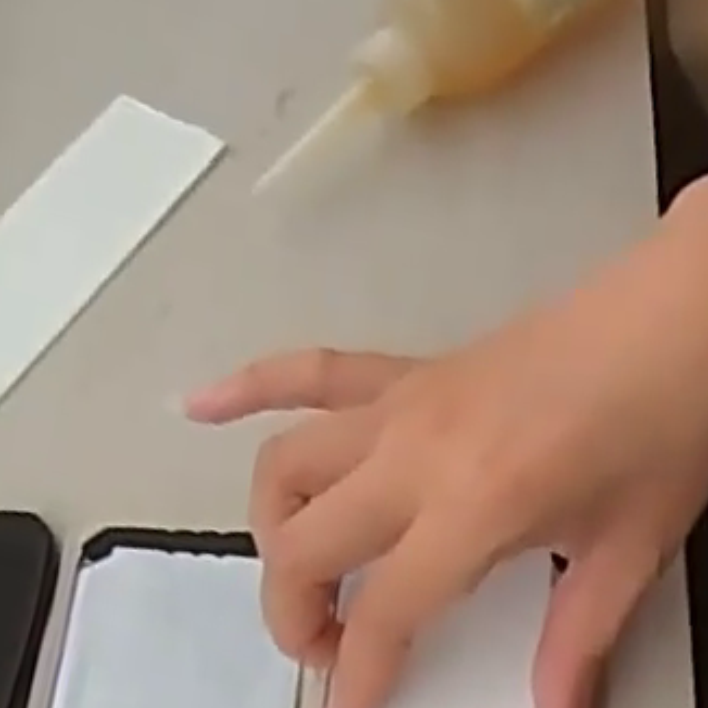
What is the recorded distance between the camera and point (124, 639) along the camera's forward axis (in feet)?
1.23

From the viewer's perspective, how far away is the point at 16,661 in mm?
385

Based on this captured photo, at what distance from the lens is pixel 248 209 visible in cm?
44.4

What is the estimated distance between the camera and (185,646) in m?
0.37

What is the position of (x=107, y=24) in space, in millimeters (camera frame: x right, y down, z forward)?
(-105, -140, 554)

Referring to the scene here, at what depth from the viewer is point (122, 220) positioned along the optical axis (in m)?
0.46

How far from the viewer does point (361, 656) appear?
333 millimetres

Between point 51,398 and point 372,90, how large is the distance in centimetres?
15.0

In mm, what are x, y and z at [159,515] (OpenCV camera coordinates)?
(-59, 49, 397)

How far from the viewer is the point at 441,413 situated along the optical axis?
1.092 ft

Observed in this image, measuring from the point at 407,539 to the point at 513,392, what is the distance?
0.05 m

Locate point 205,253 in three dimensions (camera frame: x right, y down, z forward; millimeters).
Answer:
(-50, -34, 436)

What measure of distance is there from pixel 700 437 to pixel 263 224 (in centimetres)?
17.3

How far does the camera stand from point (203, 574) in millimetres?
386

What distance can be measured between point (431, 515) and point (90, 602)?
11.9 centimetres

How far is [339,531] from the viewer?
33.0cm
